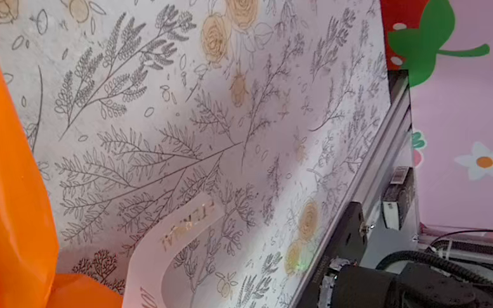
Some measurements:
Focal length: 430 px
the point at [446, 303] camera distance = 353 millimetres
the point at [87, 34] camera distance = 200 millimetres
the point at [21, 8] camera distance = 171 millimetres
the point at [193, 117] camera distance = 268 millimetres
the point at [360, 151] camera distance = 527 millimetres
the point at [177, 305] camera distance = 262 millimetres
